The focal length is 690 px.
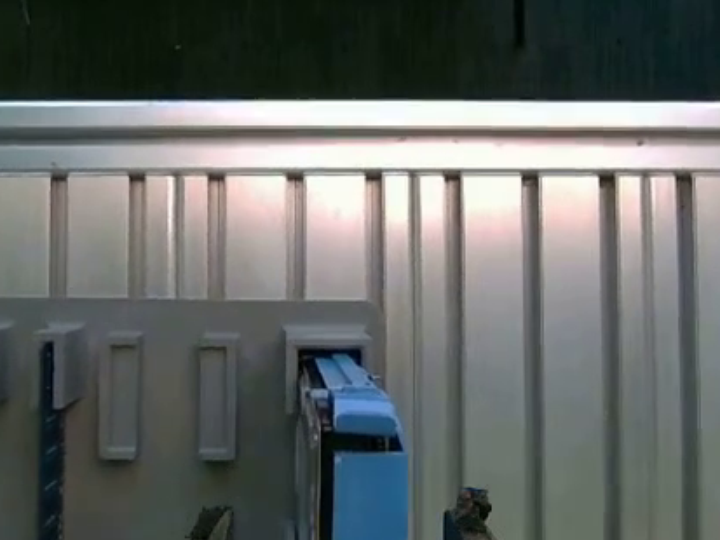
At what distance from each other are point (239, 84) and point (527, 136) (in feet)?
2.89

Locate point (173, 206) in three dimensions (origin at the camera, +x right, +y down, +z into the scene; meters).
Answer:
(-0.094, -0.032, 0.340)

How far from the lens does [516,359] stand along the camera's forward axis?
0.36 metres

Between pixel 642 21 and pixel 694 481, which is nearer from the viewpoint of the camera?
pixel 694 481

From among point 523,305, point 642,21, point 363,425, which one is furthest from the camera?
point 642,21

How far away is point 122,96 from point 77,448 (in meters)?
0.93

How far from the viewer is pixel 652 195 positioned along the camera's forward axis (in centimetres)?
36.5

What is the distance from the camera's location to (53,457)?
31.1 centimetres

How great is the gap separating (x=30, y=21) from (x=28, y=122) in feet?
3.13

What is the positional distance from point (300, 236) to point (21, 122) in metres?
0.15

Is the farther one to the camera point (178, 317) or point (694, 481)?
point (694, 481)

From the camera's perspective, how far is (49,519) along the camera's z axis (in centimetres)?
30.9

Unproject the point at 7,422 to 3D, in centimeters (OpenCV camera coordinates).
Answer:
(-17.1, 7.4, 32.3)

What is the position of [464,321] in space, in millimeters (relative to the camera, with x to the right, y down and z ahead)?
(52, 25, 354)

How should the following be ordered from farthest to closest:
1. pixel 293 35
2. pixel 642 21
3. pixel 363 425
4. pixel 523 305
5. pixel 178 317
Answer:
pixel 642 21 > pixel 293 35 > pixel 523 305 > pixel 178 317 > pixel 363 425

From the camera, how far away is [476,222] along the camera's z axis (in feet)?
1.17

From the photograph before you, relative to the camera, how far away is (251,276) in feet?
1.12

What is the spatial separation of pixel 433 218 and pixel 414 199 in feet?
0.04

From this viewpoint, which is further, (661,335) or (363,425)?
(661,335)

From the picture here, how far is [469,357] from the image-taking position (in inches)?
13.96

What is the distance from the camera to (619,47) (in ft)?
4.05

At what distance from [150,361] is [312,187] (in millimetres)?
117

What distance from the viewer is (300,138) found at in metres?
0.35
